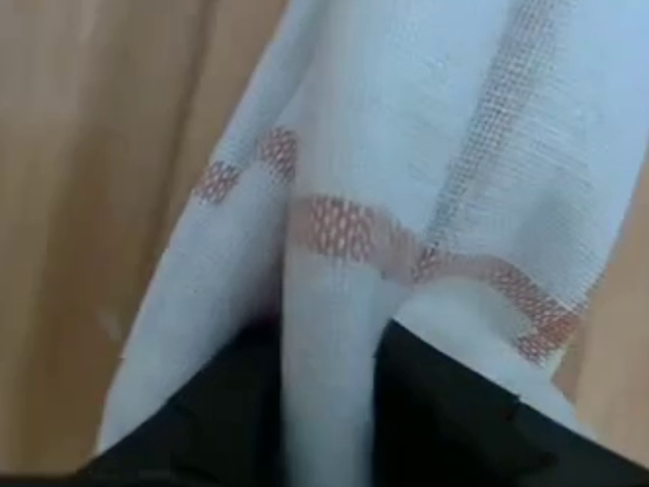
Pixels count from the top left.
<question>What depth does the camera see the point at [102, 108] at?</question>
<answer>Roughly 4.2 inches.</answer>
<question>What depth does the camera see the point at [546, 88] at?</question>
<answer>Roughly 4.1 inches.</answer>
<question>What depth does the camera see the point at [63, 132] at?</question>
<answer>Roughly 4.0 inches.</answer>
<question>What depth does the camera see the point at [83, 67] at?</question>
<answer>Roughly 4.1 inches.</answer>
<question>What depth does the camera see the point at [169, 112] at?</question>
<answer>Roughly 4.4 inches.</answer>
<question>What depth does the camera see the point at [589, 407] at?</question>
<answer>Roughly 6.6 inches.</answer>
